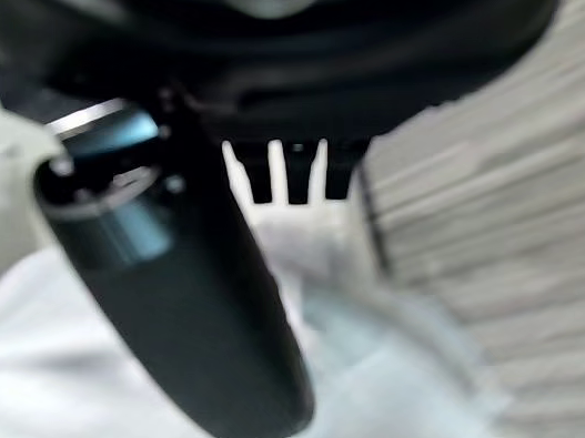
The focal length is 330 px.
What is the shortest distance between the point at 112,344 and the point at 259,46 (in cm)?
12.6

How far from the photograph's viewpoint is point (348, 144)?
0.099 meters

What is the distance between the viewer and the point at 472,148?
69.1 centimetres

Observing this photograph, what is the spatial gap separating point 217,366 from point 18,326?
0.133m

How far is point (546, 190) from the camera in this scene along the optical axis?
577mm

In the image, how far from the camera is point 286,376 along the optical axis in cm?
7.2

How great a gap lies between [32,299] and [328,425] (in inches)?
6.75

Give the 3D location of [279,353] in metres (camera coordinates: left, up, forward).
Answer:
(0.003, -0.028, 0.070)

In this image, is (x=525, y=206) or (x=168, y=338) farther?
(x=525, y=206)

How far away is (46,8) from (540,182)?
71.7 cm

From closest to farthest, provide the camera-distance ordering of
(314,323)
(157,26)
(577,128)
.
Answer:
(157,26), (314,323), (577,128)

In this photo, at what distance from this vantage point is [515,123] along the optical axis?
64.8 cm

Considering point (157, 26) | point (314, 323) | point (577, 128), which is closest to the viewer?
point (157, 26)

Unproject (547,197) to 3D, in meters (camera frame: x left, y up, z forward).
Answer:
(-0.433, 0.036, 0.571)

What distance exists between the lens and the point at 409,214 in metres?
0.735

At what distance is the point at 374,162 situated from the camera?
0.865 metres

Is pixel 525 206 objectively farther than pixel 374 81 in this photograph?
Yes

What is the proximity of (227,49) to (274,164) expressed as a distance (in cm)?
20.7

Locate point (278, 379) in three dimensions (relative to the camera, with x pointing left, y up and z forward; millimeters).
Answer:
(3, -34, 70)

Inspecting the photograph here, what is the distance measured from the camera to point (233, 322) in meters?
0.060

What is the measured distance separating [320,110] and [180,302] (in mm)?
40

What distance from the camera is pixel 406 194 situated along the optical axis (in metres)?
0.758
